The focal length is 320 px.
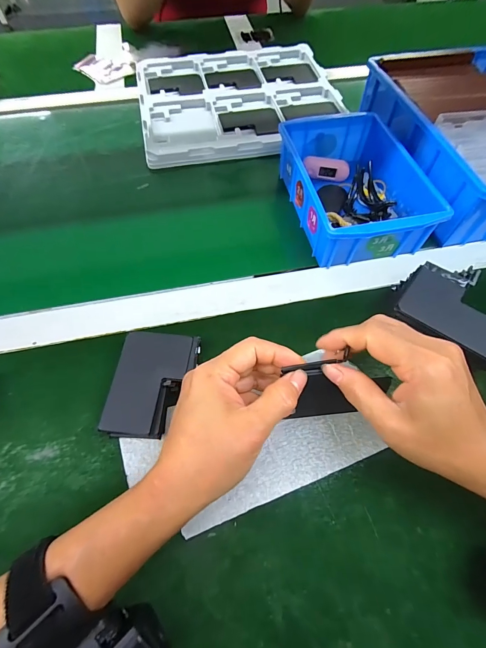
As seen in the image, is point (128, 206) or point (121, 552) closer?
point (121, 552)

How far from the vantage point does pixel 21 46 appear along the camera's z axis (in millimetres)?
588

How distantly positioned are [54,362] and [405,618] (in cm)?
34.2

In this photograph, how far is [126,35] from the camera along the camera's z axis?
2.162 feet

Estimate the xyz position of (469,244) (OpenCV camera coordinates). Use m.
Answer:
(0.270, -0.095, 0.380)

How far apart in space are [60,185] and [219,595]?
0.502m

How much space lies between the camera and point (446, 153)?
0.332 metres

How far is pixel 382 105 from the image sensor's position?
1.420 ft

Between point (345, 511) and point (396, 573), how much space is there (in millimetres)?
48

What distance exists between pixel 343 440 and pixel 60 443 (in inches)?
9.31

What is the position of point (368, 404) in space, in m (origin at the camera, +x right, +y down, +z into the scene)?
(0.081, 0.052, 0.203)

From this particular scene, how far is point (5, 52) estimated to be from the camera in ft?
1.898

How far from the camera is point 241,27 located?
66.5 centimetres

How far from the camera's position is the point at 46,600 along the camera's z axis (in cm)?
16.2

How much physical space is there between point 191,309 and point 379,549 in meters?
0.257

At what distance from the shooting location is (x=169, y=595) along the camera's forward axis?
0.717 ft

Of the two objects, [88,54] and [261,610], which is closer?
[261,610]

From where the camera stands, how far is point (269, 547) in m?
0.229

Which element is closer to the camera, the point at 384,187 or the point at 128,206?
the point at 384,187

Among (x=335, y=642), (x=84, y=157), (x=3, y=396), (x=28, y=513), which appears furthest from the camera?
(x=84, y=157)

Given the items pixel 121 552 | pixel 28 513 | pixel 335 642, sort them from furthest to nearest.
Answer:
pixel 28 513, pixel 335 642, pixel 121 552

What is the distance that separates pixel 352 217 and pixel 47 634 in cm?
41.8

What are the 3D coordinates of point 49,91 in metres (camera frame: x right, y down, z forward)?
(-0.332, -0.400, 0.547)
